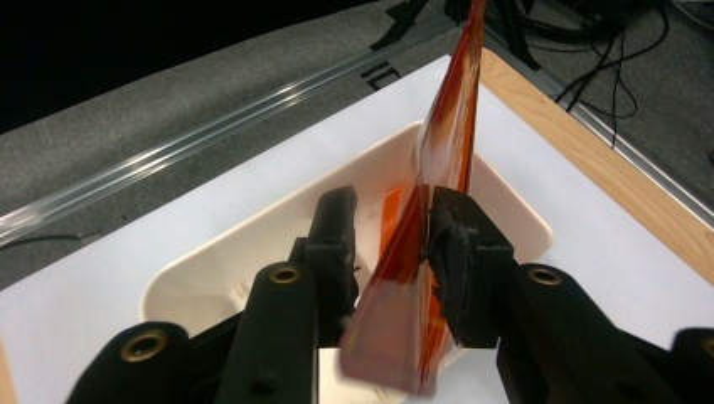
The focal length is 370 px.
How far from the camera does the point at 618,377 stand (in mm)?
48

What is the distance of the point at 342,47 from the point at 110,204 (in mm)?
923

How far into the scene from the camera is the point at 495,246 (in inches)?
2.91

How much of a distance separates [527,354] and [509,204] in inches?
8.09

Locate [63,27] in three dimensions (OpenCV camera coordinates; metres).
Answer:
(-0.692, -0.411, 0.859)

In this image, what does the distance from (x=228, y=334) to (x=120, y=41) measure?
1.159 m

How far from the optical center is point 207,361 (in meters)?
0.064

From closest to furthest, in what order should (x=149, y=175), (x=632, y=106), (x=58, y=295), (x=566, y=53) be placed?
(x=58, y=295) → (x=149, y=175) → (x=632, y=106) → (x=566, y=53)

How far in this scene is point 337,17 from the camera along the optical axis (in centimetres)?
140.2

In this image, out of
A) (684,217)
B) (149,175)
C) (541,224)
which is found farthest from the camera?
(149,175)

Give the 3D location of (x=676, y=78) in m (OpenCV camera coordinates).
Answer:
(1.099, -0.424, 1.250)

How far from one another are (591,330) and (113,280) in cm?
35.3

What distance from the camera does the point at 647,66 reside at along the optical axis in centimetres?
127.7

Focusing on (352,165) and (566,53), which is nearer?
(352,165)

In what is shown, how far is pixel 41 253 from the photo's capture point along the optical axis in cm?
99.0

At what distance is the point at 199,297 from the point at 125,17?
0.957 m

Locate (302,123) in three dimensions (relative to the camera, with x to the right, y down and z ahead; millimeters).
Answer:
(-175, -253, 1190)

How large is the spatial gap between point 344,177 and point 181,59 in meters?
1.111

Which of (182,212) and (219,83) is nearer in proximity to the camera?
(182,212)

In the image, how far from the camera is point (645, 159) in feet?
3.577

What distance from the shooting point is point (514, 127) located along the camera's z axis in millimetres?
379

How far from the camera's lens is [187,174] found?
3.607 ft
